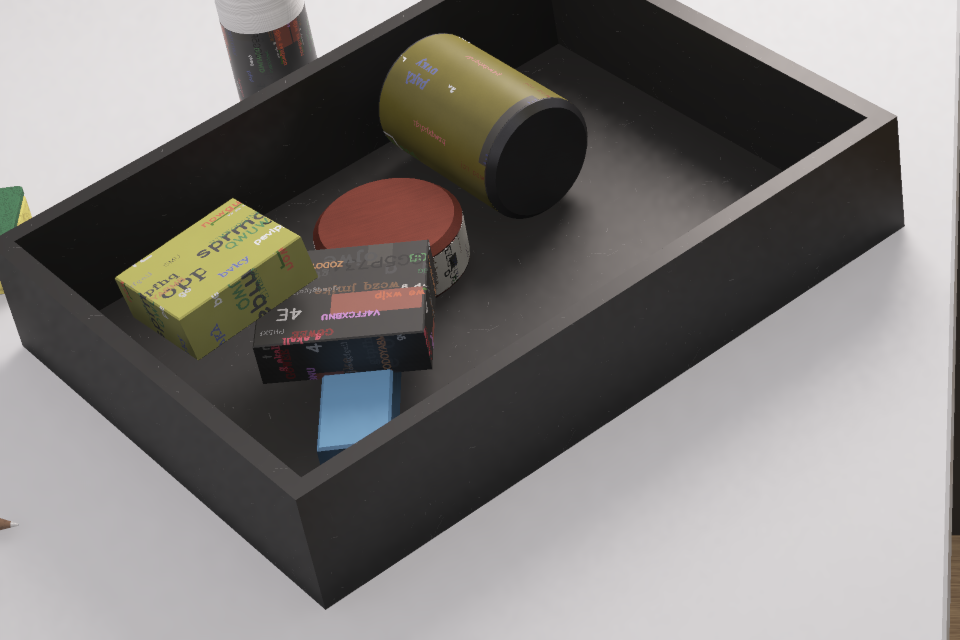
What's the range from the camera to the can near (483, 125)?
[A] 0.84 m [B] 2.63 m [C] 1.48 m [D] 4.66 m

C

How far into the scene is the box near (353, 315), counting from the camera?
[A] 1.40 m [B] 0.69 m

A

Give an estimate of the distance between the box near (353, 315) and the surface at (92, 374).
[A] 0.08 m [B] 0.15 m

B

